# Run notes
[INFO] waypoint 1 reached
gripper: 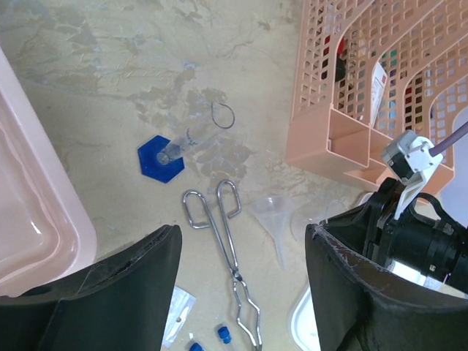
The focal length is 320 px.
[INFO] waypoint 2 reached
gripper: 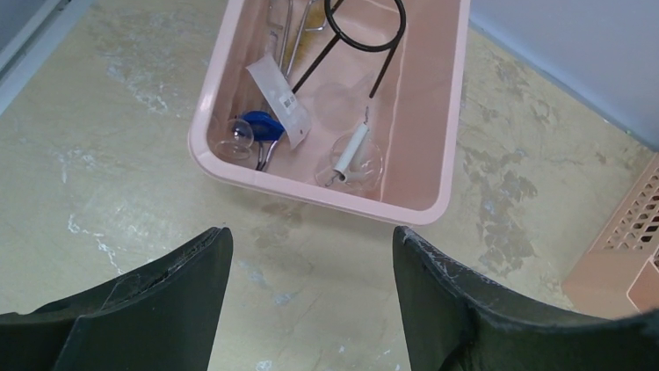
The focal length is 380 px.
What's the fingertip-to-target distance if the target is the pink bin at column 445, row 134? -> 22.0 centimeters
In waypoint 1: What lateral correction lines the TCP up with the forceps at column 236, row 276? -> left by 2.0 centimeters
